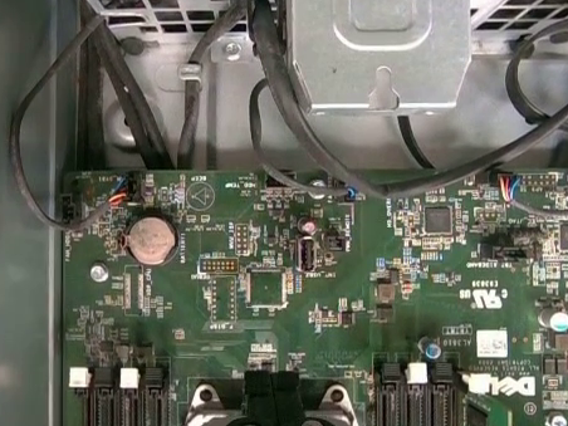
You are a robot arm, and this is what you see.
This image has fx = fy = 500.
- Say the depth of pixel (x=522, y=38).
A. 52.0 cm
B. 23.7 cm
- B
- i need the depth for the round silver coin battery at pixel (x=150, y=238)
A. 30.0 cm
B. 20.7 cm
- B
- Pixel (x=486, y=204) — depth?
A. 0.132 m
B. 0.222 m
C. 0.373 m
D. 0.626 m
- B
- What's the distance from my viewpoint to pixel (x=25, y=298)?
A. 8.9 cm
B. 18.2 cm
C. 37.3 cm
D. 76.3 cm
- B
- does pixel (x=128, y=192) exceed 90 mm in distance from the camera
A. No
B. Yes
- B
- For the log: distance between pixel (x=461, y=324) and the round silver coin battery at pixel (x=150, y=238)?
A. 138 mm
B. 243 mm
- A
